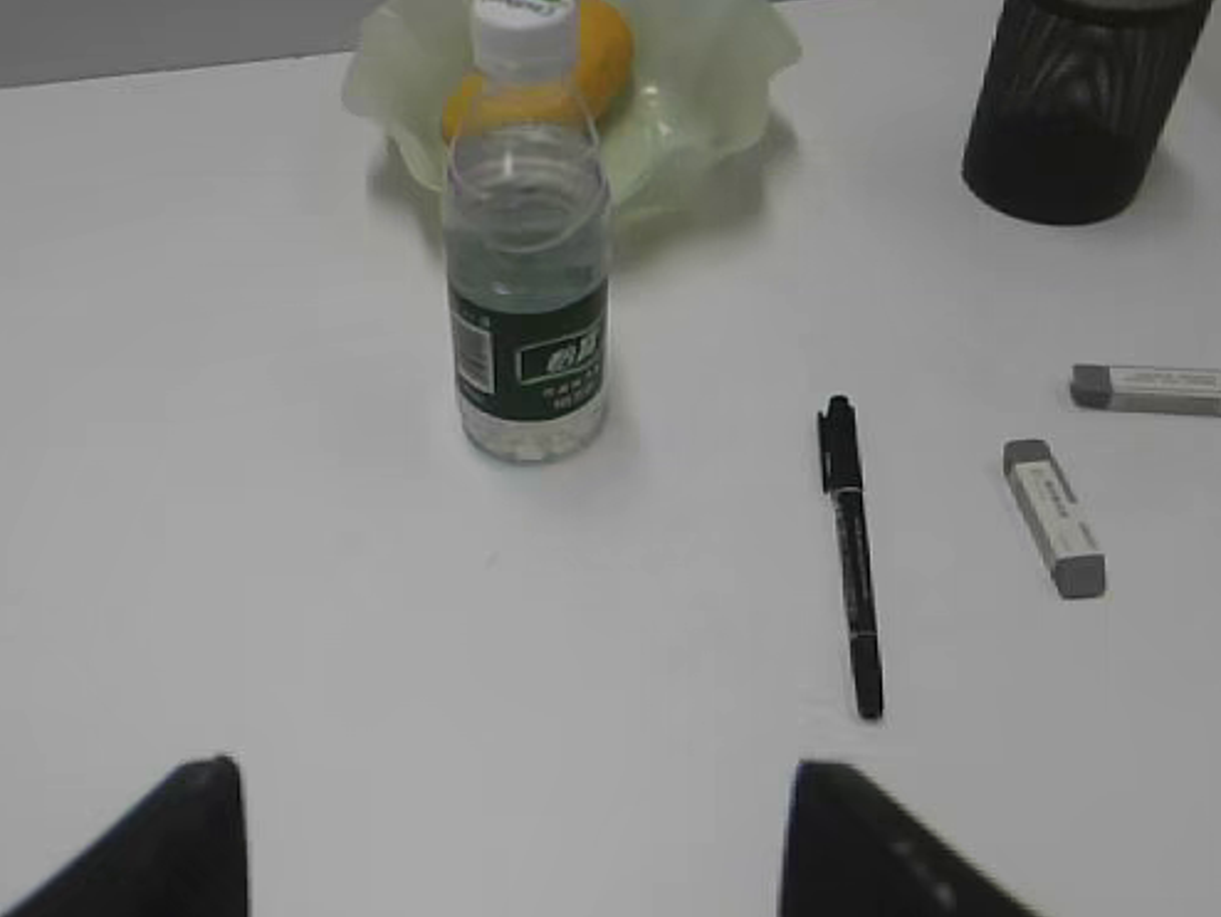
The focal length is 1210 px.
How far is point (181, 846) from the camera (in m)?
0.099
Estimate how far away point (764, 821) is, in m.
0.374
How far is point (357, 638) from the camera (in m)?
0.428
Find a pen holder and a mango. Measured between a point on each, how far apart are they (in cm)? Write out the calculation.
Pen holder: pixel (1088, 95), depth ~ 50.4 cm
Mango: pixel (604, 53), depth ~ 58.7 cm
Gap in the image plane ~ 19.7 cm
Depth gap = 58.7 - 50.4 = 8.3 cm
Straight-line distance = sqrt(gap in the image plane**2 + depth gap**2) = sqrt(19.7**2 + 8.3**2) = 21.4 cm
